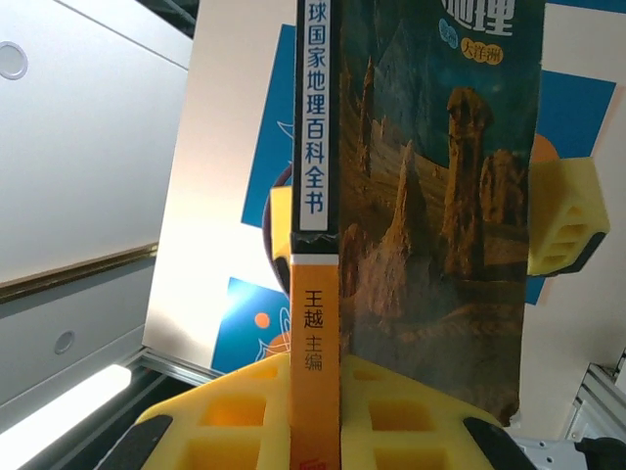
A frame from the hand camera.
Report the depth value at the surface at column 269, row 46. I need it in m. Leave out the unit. 0.782
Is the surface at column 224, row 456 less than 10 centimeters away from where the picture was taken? Yes
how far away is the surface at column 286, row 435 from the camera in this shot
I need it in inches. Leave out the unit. 2.5
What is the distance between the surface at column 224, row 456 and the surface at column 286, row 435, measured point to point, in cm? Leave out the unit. 1.0
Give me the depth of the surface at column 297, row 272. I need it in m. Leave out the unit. 0.067
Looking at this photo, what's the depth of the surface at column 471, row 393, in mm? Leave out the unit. 148
